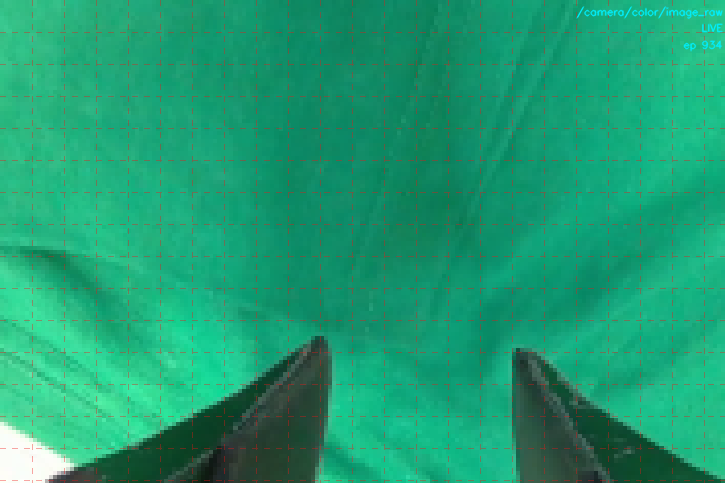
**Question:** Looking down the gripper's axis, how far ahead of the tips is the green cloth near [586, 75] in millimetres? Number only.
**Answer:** 48

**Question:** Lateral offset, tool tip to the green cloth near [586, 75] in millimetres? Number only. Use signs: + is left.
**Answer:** -36

